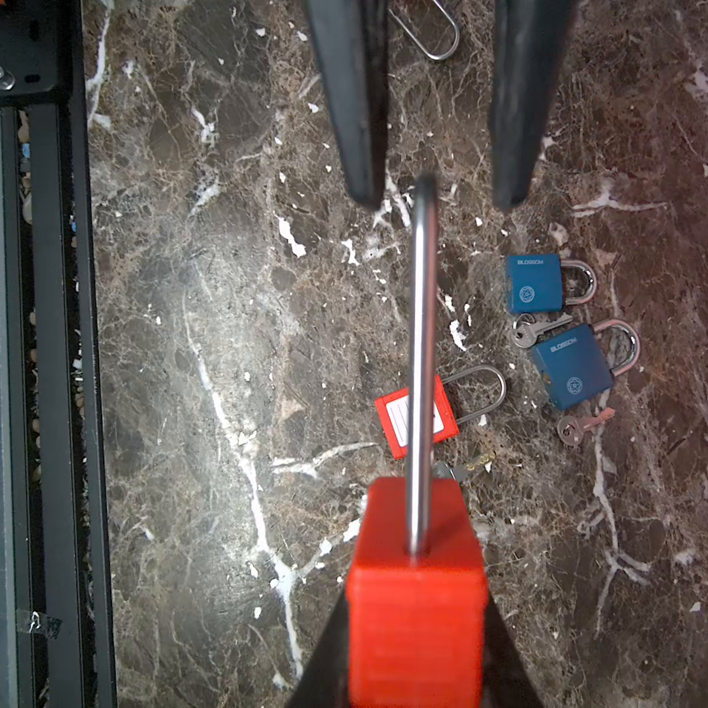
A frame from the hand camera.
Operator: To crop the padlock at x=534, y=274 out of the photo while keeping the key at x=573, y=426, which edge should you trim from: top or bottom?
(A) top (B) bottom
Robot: (A)
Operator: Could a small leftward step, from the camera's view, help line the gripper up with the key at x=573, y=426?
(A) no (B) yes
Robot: (A)
